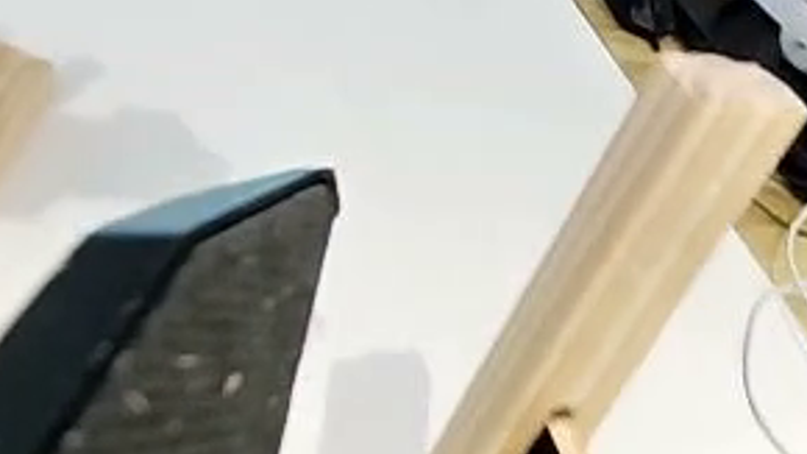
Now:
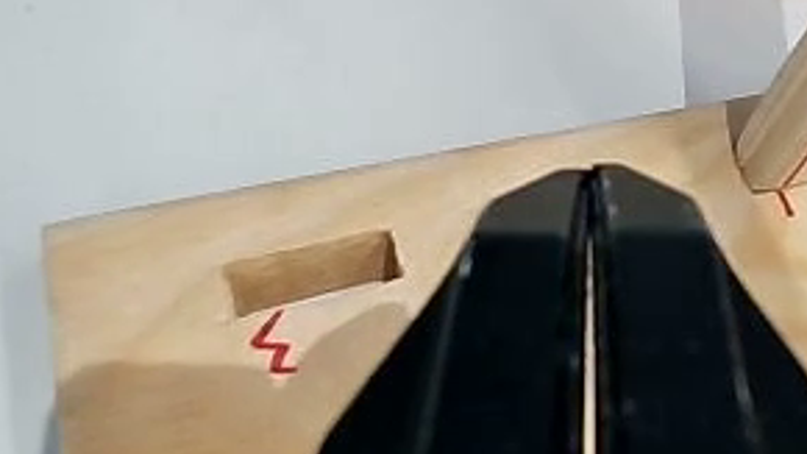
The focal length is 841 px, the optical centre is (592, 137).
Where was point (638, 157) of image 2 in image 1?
out of view
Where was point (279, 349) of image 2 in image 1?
out of view
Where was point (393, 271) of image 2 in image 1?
out of view
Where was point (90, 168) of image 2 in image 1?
out of view
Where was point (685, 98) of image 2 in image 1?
out of view
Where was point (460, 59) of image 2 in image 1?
out of view
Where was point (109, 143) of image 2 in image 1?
out of view
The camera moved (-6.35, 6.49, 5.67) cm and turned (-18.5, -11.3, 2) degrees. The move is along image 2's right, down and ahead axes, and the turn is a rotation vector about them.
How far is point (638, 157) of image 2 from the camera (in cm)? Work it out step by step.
Match in image 1: out of view, so can't triangulate
Depth ≈ 22.7 cm
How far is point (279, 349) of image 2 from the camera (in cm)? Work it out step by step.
Match in image 1: out of view, so can't triangulate
Depth ≈ 17.7 cm
